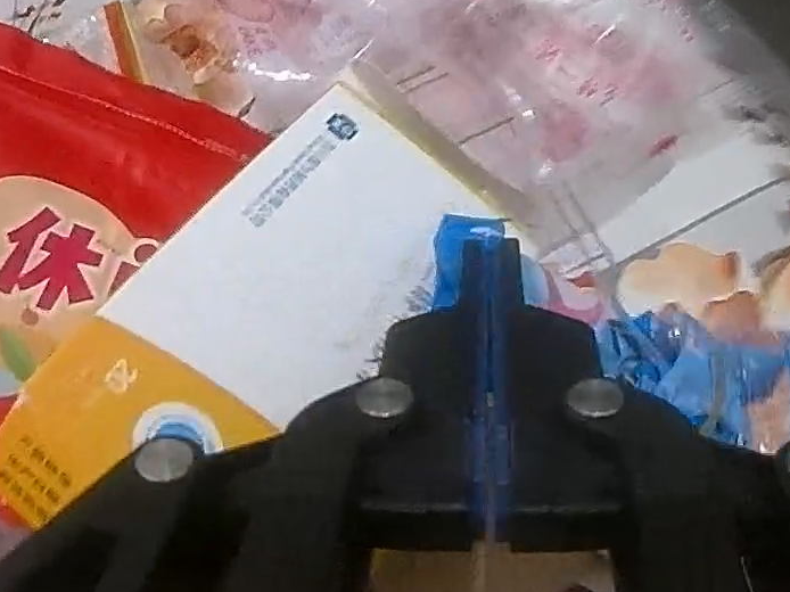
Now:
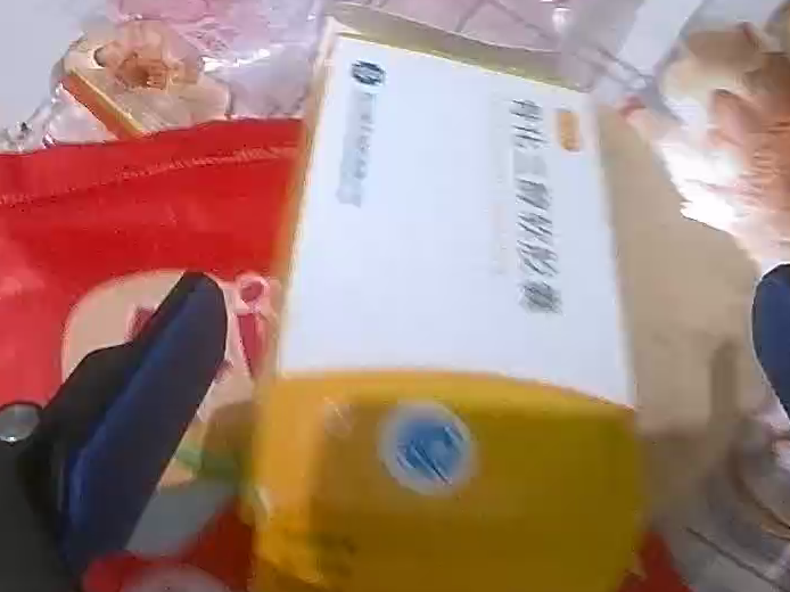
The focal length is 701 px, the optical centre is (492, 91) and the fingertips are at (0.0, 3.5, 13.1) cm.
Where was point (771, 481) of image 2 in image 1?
out of view
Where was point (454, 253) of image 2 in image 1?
[313, 313]
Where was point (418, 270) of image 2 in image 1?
[271, 308]
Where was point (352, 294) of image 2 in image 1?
[200, 293]
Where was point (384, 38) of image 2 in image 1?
[380, 107]
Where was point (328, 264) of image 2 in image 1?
[198, 257]
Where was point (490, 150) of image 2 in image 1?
[408, 249]
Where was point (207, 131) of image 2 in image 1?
[194, 108]
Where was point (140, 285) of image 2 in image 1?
[59, 192]
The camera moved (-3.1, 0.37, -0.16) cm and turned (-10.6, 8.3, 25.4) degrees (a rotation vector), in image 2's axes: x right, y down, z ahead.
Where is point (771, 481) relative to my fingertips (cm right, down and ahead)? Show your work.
Same point in image 1: out of view, so can't triangulate
Estimated depth ≈ 15.8 cm
Right of the camera ≈ 7.6 cm
Down from the camera ≈ 10.6 cm
Offset = (right, down, depth) - fingertips = (7.6, 10.6, 15.8) - (0.0, 3.5, 13.1) = (7.6, 7.1, 2.7) cm
Between the fingers? no
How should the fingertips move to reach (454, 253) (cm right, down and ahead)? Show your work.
Same point in image 1: (313, 313)
Lens distortion: large, but it has little effect on this depth
Corrected for the turn = (313, 313) rotated by (10.6, -8.3, -25.4) degrees = (301, 262)
Parallax in x = 301 - 454 = -153 px
Pixels from centre = 301 - 492 = -191 px
Depth = (focal length * move right - pixels from centre * move ahead) / parallax = (701 * (-3.1) - (-191) * (-0.16)) / (-153) = (-2173.1 - 30.56) / (-153) = -2203.66 / (-153) = 14.4 cm
Right of the camera = (x - centre x) * depth / focal length = (454 - 492) * 14.4 / 701 = -0.8 cm
Down from the camera = (y - centre y) * depth / focal length = (253 - 91) * 14.4 / 701 = 3.3 cm
Offset = (right, down, depth) - fingertips = (-0.8, 3.3, 14.4) - (0.0, 3.5, 13.1) = (-0.8, -0.2, 1.3) cm
Between the fingers? maybe
